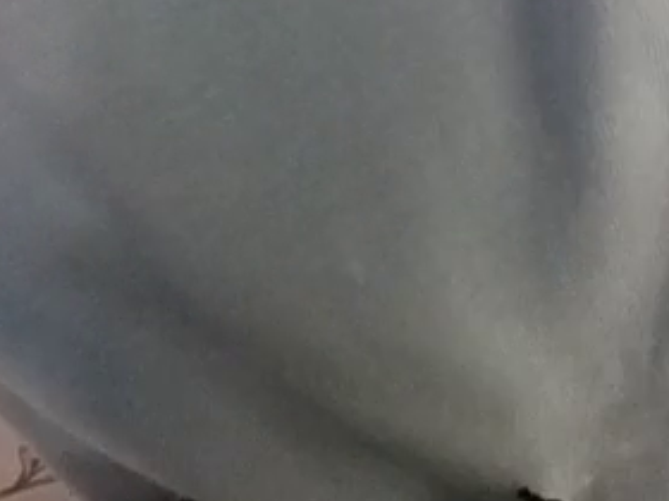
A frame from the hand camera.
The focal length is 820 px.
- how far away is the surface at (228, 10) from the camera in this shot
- 7.5cm, roughly.
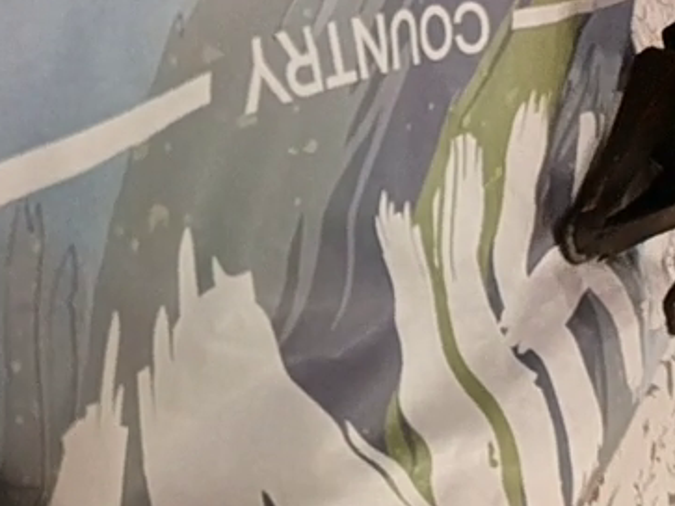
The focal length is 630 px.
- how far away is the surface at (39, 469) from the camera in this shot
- 8.9cm, roughly.
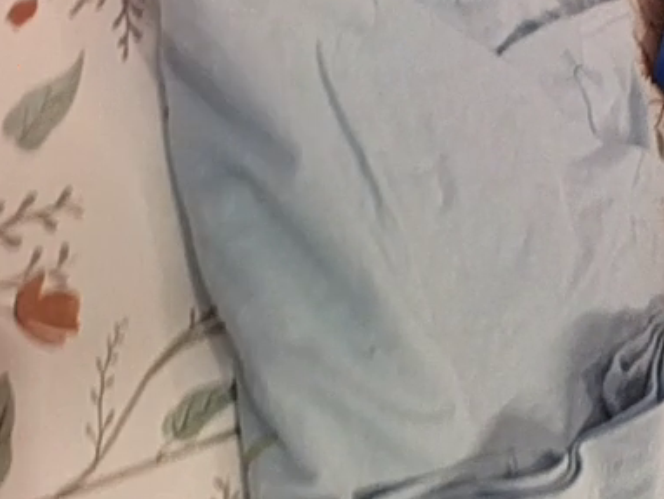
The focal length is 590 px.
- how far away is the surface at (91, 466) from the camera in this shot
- 12.2cm, roughly.
